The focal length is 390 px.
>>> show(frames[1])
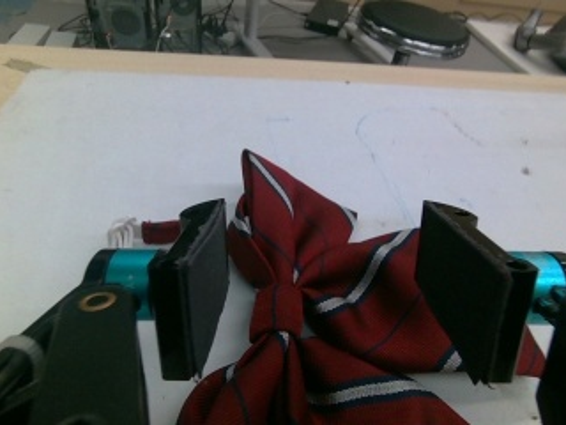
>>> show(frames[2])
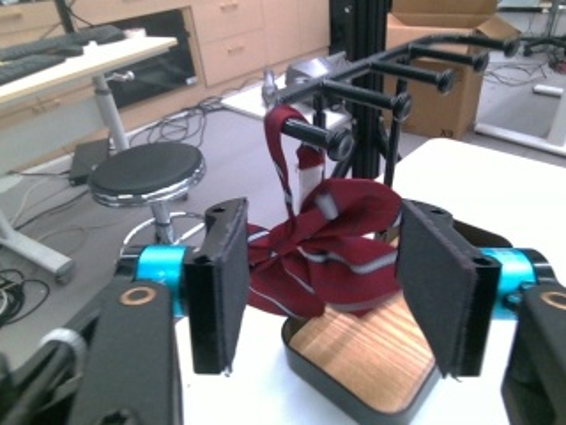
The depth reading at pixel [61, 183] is 193 centimeters.
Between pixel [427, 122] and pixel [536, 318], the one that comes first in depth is pixel [536, 318].
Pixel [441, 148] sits 57 centimeters from the camera.
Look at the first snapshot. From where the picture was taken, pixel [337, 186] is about 19 centimeters away.
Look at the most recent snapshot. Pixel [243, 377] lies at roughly 28 centimeters from the camera.
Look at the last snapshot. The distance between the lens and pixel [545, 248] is 35 centimeters.
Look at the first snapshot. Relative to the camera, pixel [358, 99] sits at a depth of 25 centimeters.
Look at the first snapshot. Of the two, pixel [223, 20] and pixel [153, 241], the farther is pixel [223, 20].
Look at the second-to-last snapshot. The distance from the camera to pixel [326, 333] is 12 centimeters.
